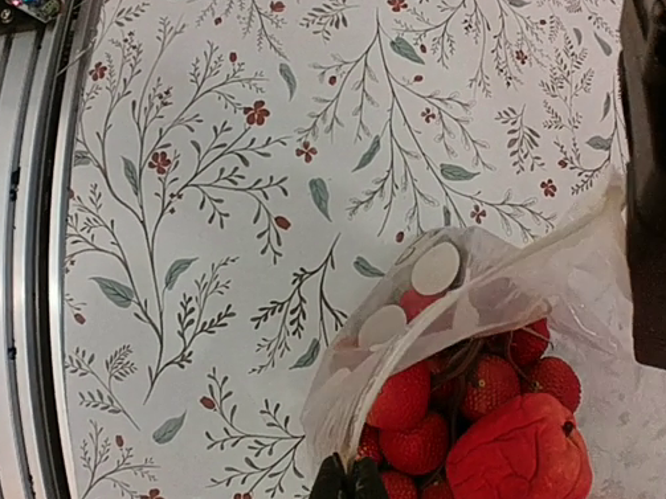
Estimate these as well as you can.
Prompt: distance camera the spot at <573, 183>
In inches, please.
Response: 14.3 in.

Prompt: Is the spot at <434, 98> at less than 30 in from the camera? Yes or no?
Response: Yes.

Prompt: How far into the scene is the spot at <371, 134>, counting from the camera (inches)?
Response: 12.9 in.

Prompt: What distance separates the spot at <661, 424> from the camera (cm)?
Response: 36.0 cm.

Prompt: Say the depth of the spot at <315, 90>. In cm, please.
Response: 32.3 cm.

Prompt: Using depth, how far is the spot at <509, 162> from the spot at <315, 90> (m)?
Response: 0.168 m.

